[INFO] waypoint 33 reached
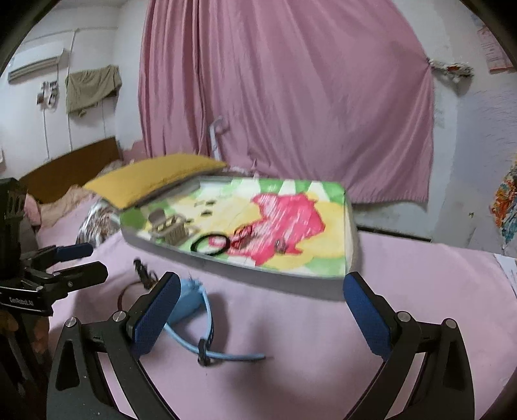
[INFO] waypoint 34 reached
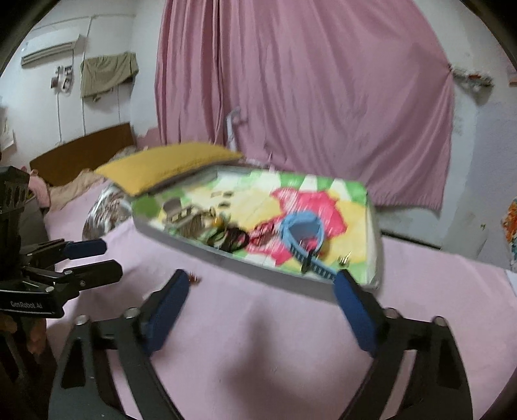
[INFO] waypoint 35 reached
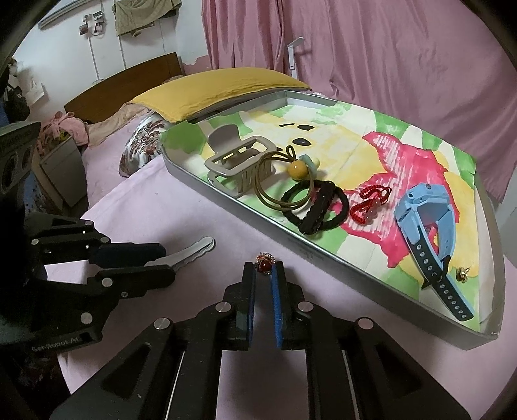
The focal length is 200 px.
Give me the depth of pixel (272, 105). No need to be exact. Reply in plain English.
It's about 29 centimetres away.
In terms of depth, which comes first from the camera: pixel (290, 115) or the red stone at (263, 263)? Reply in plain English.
The red stone at (263, 263) is nearer the lens.
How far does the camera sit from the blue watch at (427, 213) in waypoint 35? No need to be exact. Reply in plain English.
11 centimetres or so.
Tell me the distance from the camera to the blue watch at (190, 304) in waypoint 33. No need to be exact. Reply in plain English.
The blue watch at (190, 304) in waypoint 33 sits about 17 centimetres away.
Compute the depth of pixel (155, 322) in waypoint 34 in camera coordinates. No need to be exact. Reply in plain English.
About 6 centimetres.
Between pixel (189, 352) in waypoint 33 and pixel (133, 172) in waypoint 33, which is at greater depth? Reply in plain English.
Pixel (133, 172) in waypoint 33 sits farther back.
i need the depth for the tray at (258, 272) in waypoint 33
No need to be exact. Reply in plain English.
About 19 centimetres from the camera.
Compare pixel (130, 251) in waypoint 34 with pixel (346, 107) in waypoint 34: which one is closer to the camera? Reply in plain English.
Pixel (130, 251) in waypoint 34 is nearer the lens.
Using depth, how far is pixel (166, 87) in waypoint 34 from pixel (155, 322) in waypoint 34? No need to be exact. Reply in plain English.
About 208 centimetres, straight-line.
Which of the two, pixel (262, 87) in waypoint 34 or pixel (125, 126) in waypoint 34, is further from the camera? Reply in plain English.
Farther: pixel (125, 126) in waypoint 34
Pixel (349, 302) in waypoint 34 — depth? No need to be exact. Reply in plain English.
8 centimetres from the camera.
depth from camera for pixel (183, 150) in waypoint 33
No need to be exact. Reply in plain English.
That's 161 centimetres.
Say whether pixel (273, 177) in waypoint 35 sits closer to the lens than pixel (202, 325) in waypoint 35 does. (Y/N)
N.
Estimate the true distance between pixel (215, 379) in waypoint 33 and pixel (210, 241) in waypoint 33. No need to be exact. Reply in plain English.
19 centimetres or so.
